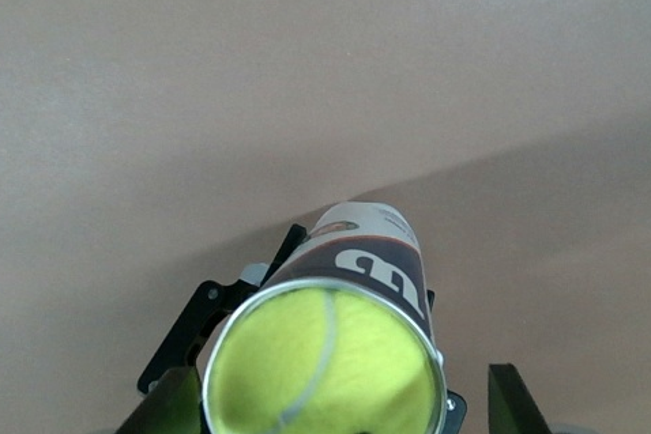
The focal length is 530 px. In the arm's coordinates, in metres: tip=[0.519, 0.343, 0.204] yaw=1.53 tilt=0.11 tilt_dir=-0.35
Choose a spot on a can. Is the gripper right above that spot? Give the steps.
Can: at (347, 332)
Where the gripper would land: (342, 377)
Gap right in the picture ≈ 0.003 m
Gap up in the picture ≈ 0.021 m
Picture right, in the arm's axes = (cos(yaw), sin(yaw)) = (cos(1.53), sin(1.53)) = (0.041, 0.999)
Picture up, in the arm's axes = (-sin(yaw), cos(yaw)) = (-0.999, 0.041)
Move = gap right · picture right + gap up · picture up = 0.003 · (0.041, 0.999) + 0.021 · (-0.999, 0.041) = (-0.021, 0.004) m
New position = tip + move = (0.519, 0.343) + (-0.021, 0.004) = (0.498, 0.347) m
Distance to move = √((-0.021)² + 0.004²) = 0.021 m
Lined up (within 0.02 m)? 0.021 ≥ 0.02, so no
